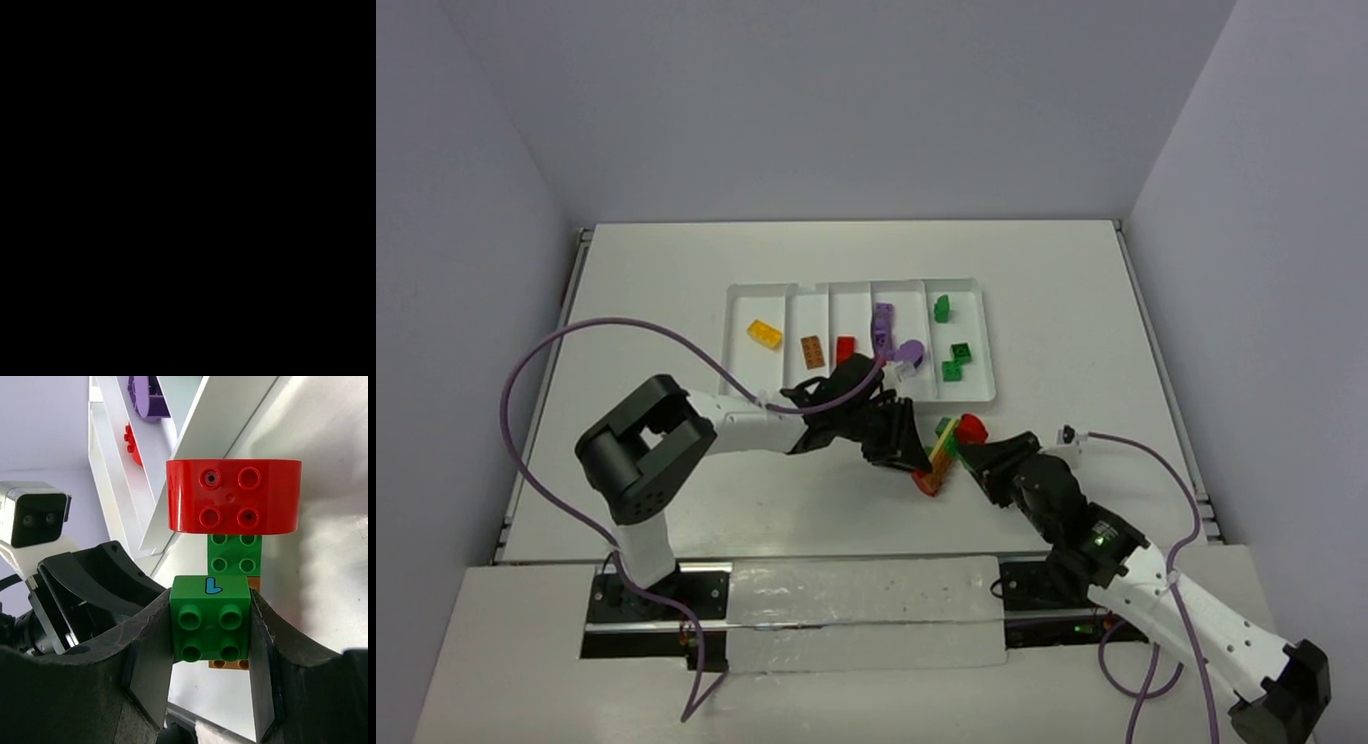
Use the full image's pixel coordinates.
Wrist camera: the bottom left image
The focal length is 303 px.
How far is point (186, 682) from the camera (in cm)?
47.0
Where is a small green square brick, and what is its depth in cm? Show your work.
Pixel: (210, 625)
Edge pixels: (210, 575), (210, 660)
Size in pixels = 660 - 575 = 85 px
Physical size ~ 3.8 cm
Distance from the camera = focal length * physical size / size in pixels = 303 * 3.8 / 85 = 13.5 cm
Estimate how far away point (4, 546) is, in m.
0.211
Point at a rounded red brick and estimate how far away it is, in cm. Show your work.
Pixel: (233, 496)
Edge pixels: (168, 497), (298, 497)
Size in pixels = 298 - 168 = 130 px
Physical size ~ 6.0 cm
Distance from the camera = focal length * physical size / size in pixels = 303 * 6.0 / 130 = 14.0 cm
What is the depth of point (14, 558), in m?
0.210
